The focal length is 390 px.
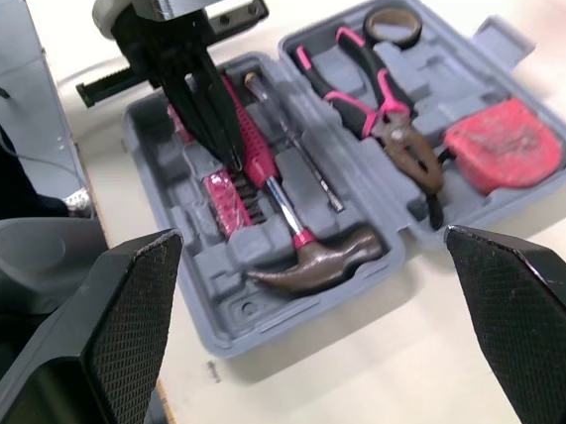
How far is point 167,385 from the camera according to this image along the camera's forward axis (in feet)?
0.689

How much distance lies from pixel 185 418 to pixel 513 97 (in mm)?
278

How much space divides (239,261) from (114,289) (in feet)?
0.520

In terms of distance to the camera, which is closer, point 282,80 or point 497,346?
point 497,346

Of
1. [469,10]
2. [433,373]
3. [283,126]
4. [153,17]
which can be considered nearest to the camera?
[153,17]

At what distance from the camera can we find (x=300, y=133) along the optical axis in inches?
10.39

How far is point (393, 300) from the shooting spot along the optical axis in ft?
0.708

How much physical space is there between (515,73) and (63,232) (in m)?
0.414

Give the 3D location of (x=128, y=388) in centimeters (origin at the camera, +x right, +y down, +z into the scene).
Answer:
(-2.7, 3.1, 6.8)

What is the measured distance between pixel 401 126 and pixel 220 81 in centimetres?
12.0

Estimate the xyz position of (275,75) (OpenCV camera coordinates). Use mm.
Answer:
(-6, -100, 284)

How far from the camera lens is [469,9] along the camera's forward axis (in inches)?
12.48

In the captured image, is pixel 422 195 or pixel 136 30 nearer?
pixel 136 30

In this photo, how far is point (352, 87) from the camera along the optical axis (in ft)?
0.925

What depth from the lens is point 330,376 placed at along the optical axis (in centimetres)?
20.1

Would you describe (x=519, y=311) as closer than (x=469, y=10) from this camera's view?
Yes

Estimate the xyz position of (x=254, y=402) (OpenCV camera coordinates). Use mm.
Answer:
(-15, 99, 200)

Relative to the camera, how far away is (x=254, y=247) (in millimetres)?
227

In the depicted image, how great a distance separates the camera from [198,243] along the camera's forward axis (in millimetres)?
238

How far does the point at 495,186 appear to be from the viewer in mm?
227

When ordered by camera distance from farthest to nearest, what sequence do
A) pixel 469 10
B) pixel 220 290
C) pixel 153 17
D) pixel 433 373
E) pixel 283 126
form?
pixel 469 10 → pixel 283 126 → pixel 220 290 → pixel 433 373 → pixel 153 17

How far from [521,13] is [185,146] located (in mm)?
286

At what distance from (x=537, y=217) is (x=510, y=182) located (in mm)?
26
